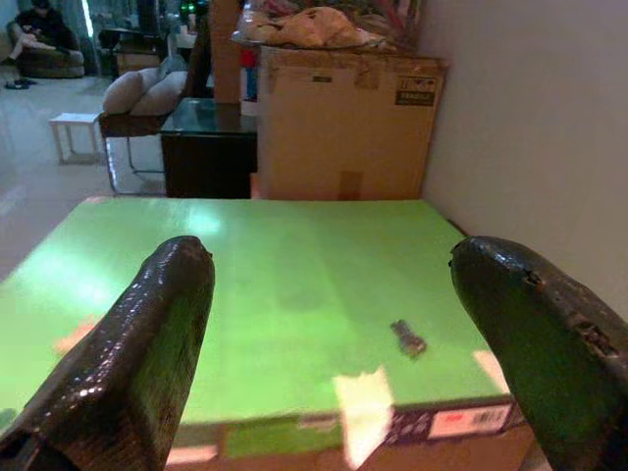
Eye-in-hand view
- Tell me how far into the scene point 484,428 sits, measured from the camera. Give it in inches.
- Close to 14.3 inches.
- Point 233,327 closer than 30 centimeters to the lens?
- No.
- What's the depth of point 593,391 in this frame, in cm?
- Maybe 6.2 centimeters.
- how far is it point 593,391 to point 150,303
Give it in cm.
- Roughly 7.3 centimeters.
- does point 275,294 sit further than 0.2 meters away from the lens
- Yes.
